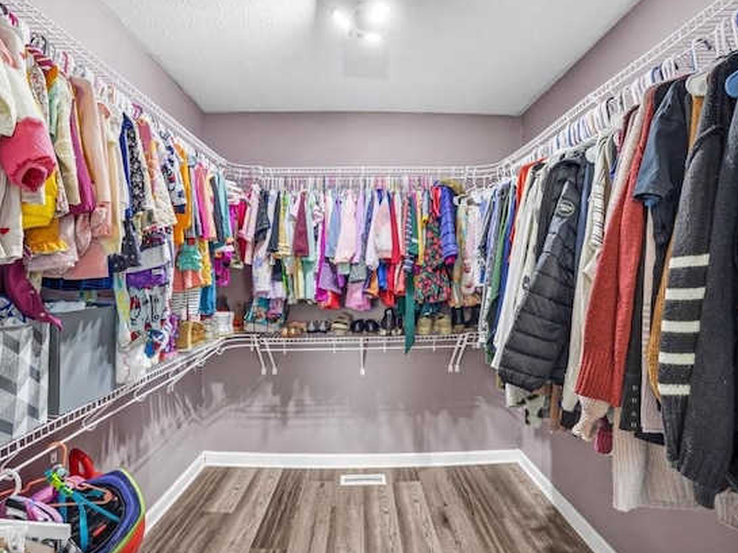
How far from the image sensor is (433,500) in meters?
2.33

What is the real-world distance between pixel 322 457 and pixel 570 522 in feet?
5.05

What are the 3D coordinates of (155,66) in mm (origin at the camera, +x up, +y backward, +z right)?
(1171, -2207, -1194)

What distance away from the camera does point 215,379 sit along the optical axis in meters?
2.81

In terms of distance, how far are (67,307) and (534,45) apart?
236 centimetres

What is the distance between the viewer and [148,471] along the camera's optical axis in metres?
2.12

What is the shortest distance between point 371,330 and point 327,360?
16.3 inches

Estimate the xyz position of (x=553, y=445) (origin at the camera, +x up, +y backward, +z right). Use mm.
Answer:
(-1010, -2380, 1100)

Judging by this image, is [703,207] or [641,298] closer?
[703,207]

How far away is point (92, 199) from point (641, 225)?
133 cm

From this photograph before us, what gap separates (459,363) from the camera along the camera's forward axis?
2861mm

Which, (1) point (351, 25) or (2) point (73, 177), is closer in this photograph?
(2) point (73, 177)

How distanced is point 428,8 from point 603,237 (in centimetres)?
138

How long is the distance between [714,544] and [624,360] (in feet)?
3.34

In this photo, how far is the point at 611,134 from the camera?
112cm

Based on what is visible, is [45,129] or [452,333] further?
[452,333]

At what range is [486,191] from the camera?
93.5 inches

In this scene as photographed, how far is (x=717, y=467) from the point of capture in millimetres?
700

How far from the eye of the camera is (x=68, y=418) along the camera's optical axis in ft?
4.55

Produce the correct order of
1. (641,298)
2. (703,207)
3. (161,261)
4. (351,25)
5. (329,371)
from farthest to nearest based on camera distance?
(329,371), (351,25), (161,261), (641,298), (703,207)

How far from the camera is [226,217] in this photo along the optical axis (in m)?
2.02

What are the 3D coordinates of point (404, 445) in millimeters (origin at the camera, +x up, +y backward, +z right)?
(-1192, -2807, 249)

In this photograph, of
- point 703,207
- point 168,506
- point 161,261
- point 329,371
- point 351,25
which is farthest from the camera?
point 329,371
